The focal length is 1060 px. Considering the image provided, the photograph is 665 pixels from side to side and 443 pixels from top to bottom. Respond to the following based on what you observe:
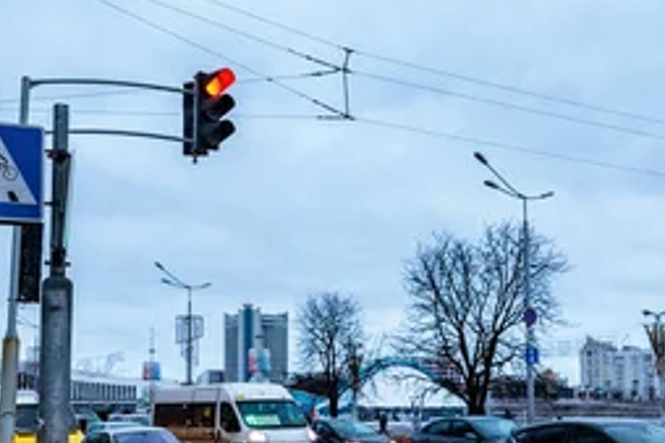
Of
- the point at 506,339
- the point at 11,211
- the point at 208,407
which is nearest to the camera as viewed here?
the point at 11,211

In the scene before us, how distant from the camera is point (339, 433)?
29707 millimetres

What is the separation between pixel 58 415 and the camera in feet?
22.9

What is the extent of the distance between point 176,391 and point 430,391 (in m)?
30.2

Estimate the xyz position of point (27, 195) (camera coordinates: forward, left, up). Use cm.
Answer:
(742, 214, 18)

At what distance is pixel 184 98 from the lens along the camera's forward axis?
10170mm

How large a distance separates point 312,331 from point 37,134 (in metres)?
70.4

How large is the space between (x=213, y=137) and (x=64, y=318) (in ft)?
10.4

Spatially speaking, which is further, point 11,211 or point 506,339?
point 506,339

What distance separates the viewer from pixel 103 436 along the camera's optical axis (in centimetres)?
2039

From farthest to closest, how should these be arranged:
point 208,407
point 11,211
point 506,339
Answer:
point 506,339 → point 208,407 → point 11,211

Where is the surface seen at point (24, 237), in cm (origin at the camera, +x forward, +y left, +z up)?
(771, 224, -12)

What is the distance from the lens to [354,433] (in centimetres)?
2962

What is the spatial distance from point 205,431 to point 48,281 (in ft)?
69.0

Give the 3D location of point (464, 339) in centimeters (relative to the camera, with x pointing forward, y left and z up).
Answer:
(5078, -632, -568)

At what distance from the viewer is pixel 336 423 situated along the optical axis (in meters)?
31.1

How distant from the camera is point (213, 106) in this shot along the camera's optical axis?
392 inches

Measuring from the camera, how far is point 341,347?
76090 mm

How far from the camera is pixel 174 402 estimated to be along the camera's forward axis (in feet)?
97.8

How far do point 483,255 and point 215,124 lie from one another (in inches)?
1661

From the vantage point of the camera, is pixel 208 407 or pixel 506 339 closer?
pixel 208 407

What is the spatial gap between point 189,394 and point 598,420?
634 inches
